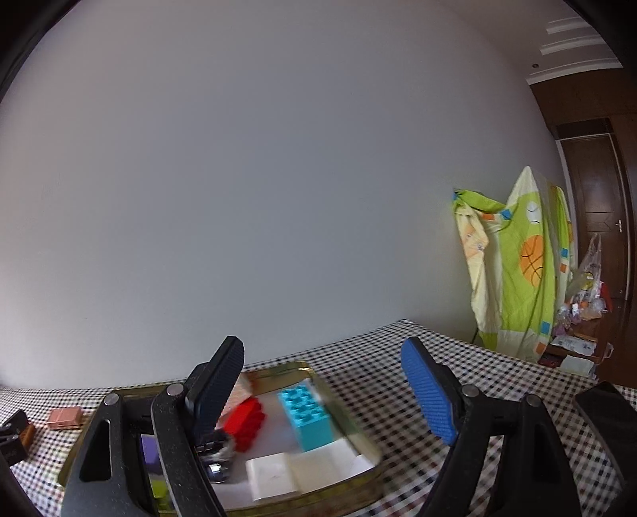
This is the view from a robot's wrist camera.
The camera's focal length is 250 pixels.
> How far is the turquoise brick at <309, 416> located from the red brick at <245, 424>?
It comes to 67 mm.
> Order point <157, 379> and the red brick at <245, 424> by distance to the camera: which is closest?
The red brick at <245, 424> is in front.
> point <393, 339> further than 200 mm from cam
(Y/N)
Y
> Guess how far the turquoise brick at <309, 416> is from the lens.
The depth is 193 mm.
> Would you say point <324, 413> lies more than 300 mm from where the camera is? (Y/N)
N
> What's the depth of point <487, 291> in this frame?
Point <487, 291> sits about 500 mm away.
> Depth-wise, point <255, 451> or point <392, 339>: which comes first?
That's point <255, 451>.
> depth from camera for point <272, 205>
391 mm, roughly.
